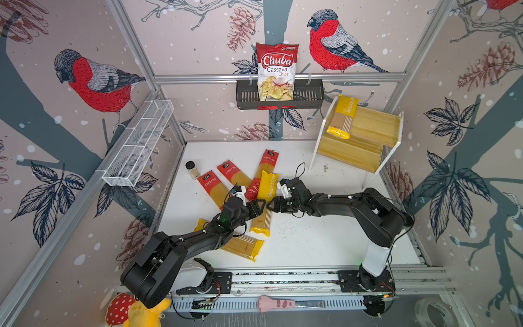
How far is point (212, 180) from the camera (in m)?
1.024
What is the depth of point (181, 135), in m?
1.228
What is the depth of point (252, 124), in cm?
120.2
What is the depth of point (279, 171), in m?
1.082
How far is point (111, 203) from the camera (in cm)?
71.6
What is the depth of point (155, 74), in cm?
94.0
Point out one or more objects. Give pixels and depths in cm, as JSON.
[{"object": "Chuba cassava chips bag", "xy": [276, 76], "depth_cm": 87.8}, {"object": "black hanging wire basket", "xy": [308, 93], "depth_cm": 96.2}]
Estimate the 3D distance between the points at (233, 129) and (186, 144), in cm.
31.5
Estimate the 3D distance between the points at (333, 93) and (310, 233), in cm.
71.4
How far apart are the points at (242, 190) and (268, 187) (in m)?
0.186
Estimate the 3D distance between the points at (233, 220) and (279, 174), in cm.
43.2
